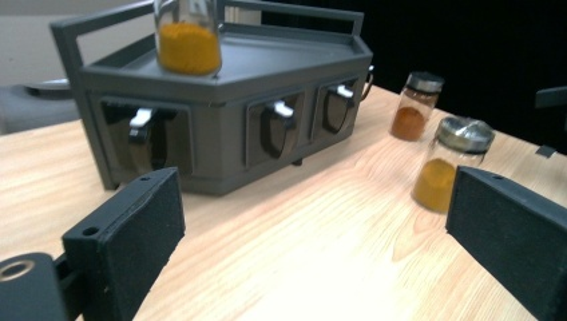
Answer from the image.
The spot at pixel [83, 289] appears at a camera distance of 6.0 cm.
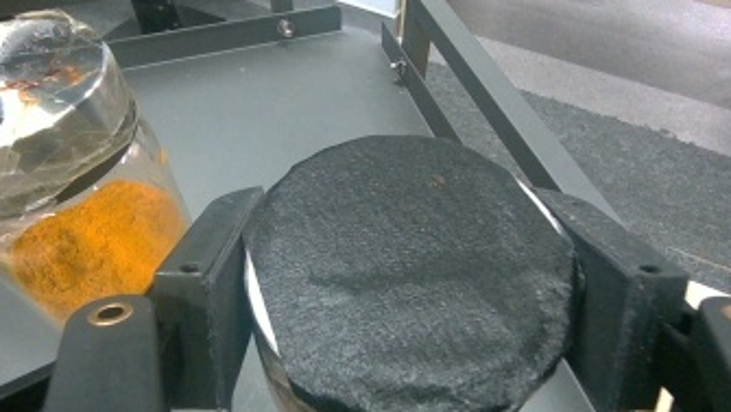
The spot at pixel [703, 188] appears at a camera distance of 129.7 cm.
